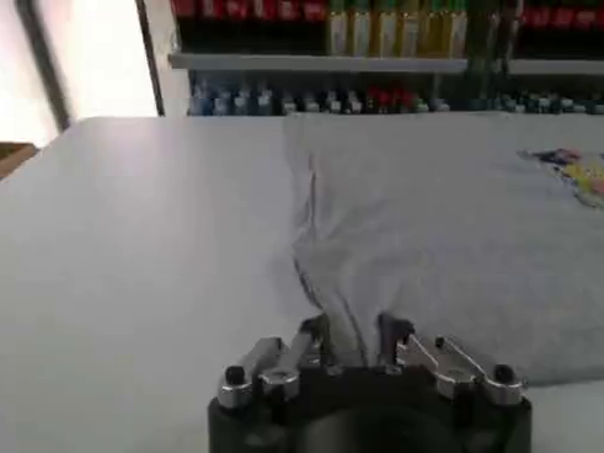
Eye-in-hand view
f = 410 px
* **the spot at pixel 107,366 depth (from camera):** 21.9 centimeters
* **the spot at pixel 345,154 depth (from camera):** 44.6 centimeters
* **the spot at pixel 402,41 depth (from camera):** 119.8 centimeters
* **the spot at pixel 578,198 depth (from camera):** 36.5 centimeters
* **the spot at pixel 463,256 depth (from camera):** 29.4 centimeters
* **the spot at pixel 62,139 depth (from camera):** 48.1 centimeters
